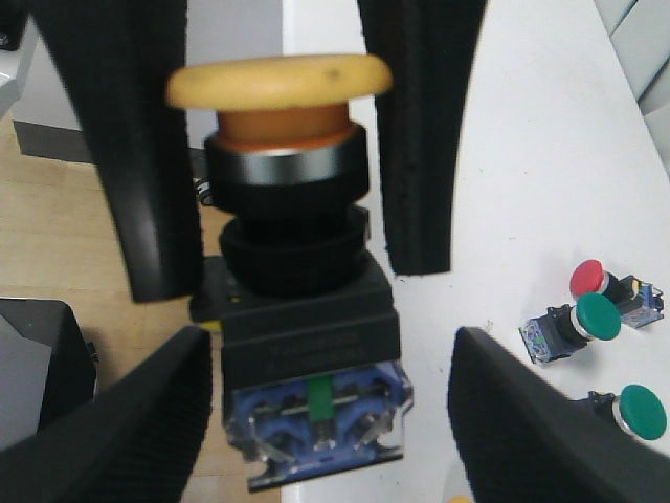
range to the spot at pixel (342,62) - 0.083 m
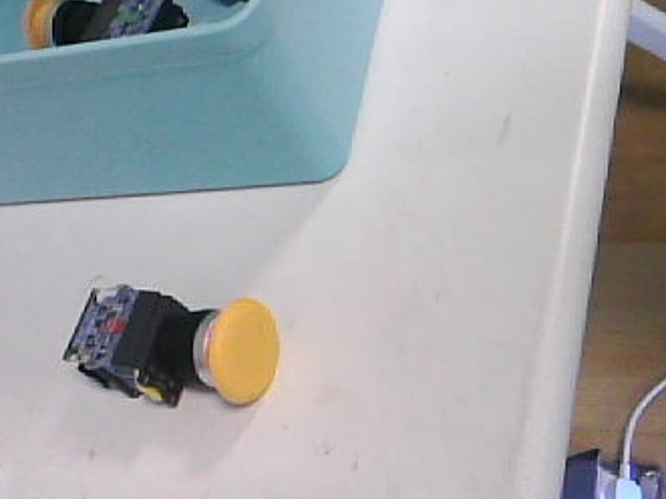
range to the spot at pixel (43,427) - 0.400 m
